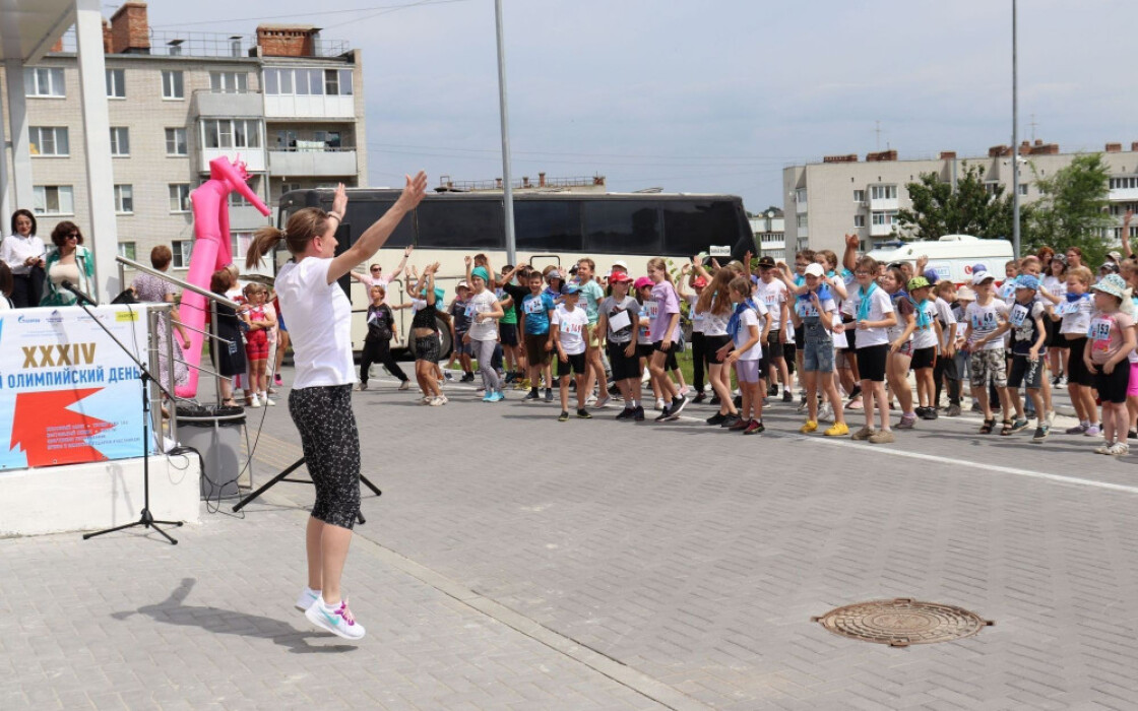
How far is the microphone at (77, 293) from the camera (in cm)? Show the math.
Opposite edges: (59, 279), (97, 304)
Physical size parallel to the image plane ≈ 27.4 cm
Size in the image = √((97 − 59)² + (304 − 279)²) = 45 px
Focal length ≈ 1230 px
Distance = focal length × physical size ÷ size in the image = 1230 × 27.4 ÷ 45 = 748.9 cm
